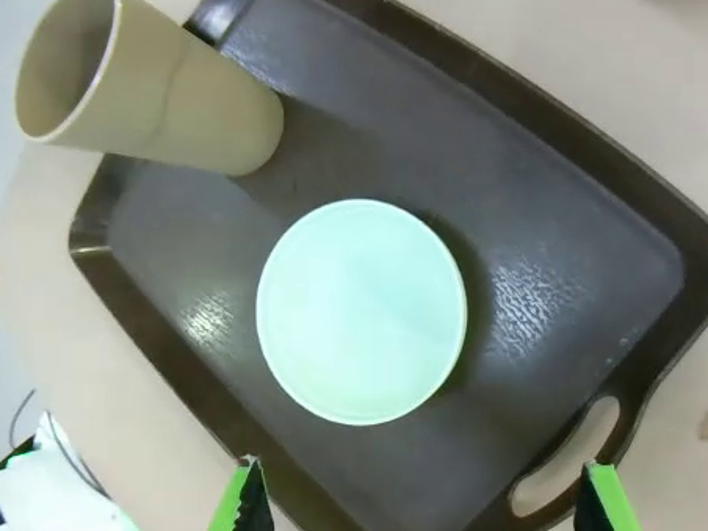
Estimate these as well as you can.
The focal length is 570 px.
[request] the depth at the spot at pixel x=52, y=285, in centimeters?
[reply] Along the camera's viewing axis, the spot at pixel x=52, y=285 is 48.1 centimeters out.
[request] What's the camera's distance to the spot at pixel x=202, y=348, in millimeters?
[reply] Along the camera's viewing axis, the spot at pixel x=202, y=348 is 393 millimeters out.
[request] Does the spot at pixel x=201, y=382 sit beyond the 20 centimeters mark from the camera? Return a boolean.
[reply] True
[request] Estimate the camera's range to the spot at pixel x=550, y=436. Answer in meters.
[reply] The z-distance from the camera to the spot at pixel x=550, y=436 is 0.290 meters.
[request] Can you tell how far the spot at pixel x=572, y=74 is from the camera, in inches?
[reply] The distance from the camera to the spot at pixel x=572, y=74 is 11.7 inches.
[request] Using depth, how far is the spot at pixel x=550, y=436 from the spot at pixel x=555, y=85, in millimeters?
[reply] Measured point to point, the spot at pixel x=550, y=436 and the spot at pixel x=555, y=85 are 198 millimeters apart.
